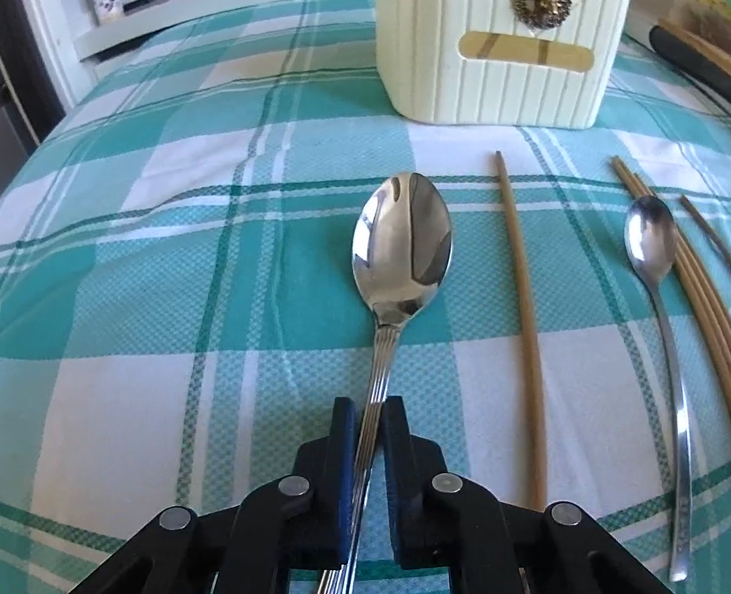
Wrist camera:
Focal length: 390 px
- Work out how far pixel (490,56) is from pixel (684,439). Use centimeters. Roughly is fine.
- Approximately 22 cm.
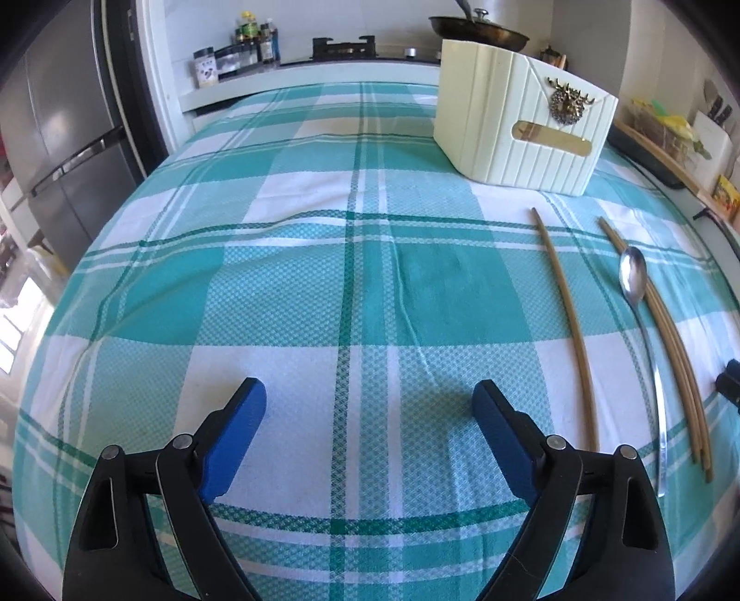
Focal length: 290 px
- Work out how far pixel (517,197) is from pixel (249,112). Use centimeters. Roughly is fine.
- Approximately 46 cm.
